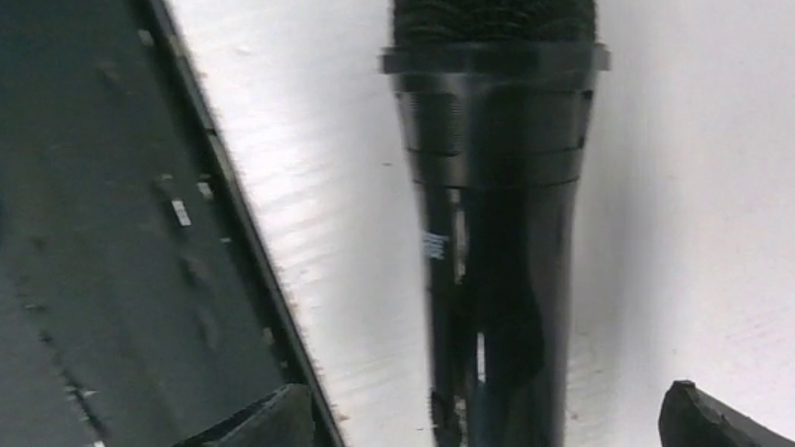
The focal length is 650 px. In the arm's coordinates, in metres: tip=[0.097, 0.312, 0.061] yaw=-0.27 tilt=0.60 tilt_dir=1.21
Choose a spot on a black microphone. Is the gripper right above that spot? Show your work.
Black microphone: at (497, 56)
Going straight down, the gripper lands at: (484, 381)
Error right in the picture ≈ 0.002 m
Error up in the picture ≈ 0.072 m
Picture right, in the arm's axes = (cos(yaw), sin(yaw)) = (cos(-0.27), sin(-0.27)) = (0.964, -0.267)
Picture up, in the arm's axes = (-sin(yaw), cos(yaw)) = (0.267, 0.964)
Move = error right * picture right + error up * picture up = 0.002 * (0.964, -0.267) + 0.072 * (0.267, 0.964) = (0.021, 0.069) m
New position = tip + move = (0.097, 0.312) + (0.021, 0.069) = (0.118, 0.381) m
Length of the move = sqrt(0.021^2 + 0.069^2) = 0.072 m
Lined up (within 0.02 m)? 0.072 >= 0.02, so no
